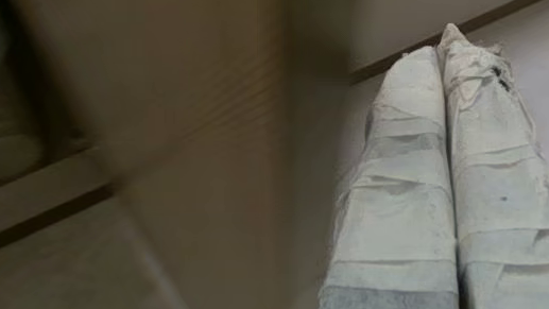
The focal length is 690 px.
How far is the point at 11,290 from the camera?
919 mm

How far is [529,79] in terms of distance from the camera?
3.488 feet

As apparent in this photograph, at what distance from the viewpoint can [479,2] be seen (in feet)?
3.40

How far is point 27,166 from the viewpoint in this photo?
34.60 inches

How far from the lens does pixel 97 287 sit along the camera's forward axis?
36.03 inches

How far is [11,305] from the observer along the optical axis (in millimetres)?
909

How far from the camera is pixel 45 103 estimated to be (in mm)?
882
